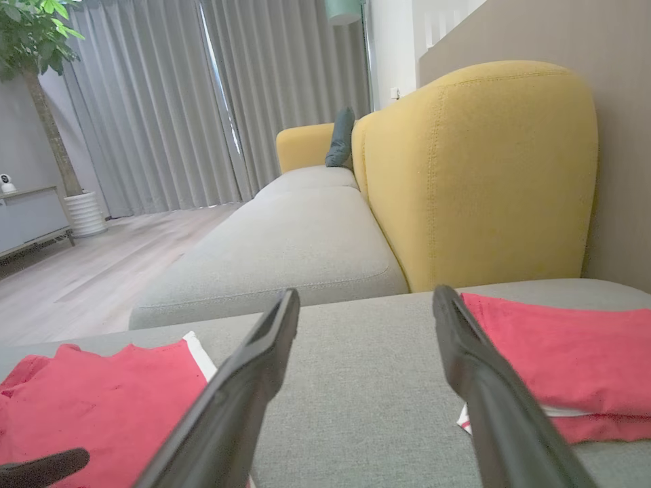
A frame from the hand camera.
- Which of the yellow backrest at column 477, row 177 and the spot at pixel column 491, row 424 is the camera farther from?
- The yellow backrest at column 477, row 177.
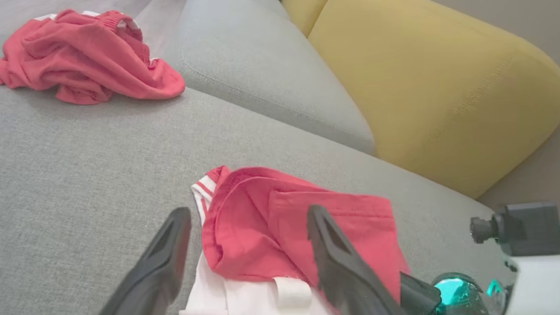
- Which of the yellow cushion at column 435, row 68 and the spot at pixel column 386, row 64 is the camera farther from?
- The spot at pixel column 386, row 64.
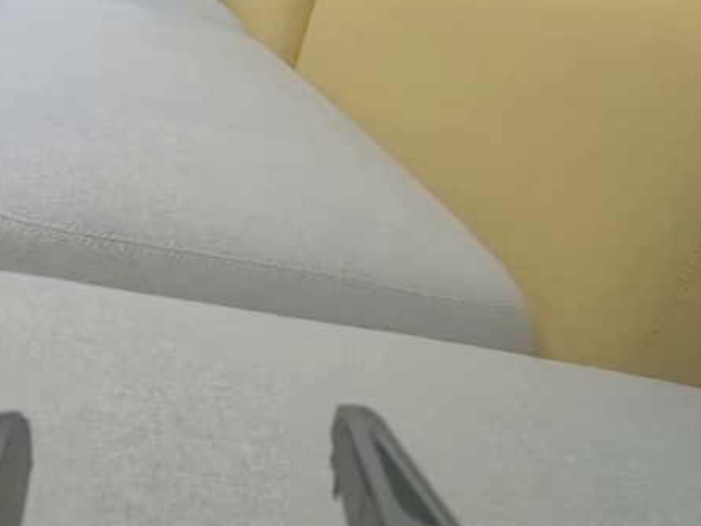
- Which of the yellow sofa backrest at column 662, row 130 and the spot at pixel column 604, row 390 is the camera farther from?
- The yellow sofa backrest at column 662, row 130.
